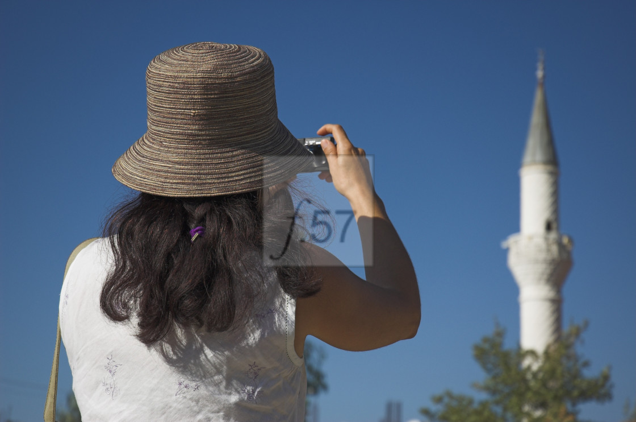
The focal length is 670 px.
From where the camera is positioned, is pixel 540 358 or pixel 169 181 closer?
pixel 169 181

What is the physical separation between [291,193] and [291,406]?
34 cm

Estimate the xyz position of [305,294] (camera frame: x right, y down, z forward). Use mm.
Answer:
(-19, 122, 979)

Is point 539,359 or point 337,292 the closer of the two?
point 337,292

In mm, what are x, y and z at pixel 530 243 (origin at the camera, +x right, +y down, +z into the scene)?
(7358, 1133, 23391)

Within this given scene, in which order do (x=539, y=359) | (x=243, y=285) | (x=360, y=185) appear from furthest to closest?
1. (x=539, y=359)
2. (x=360, y=185)
3. (x=243, y=285)

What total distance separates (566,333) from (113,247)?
1919 cm

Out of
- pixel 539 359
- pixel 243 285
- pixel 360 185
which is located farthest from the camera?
pixel 539 359

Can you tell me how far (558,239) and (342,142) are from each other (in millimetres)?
23714

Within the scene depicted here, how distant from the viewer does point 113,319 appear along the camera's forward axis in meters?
1.02

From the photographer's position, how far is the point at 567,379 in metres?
17.2

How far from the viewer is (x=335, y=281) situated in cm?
100

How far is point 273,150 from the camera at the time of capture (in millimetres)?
1129

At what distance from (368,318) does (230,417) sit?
0.82ft

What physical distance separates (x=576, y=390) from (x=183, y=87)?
58.4ft

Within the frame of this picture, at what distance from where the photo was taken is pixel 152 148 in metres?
1.14

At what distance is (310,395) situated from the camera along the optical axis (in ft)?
61.7

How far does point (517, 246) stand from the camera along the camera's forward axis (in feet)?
77.7

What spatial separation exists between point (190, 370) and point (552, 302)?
23.5 m

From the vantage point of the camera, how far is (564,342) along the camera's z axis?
18.4m

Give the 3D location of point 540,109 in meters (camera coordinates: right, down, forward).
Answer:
(8.60, -3.92, 26.08)

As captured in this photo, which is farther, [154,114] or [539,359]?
[539,359]

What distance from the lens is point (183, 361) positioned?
1.00 m
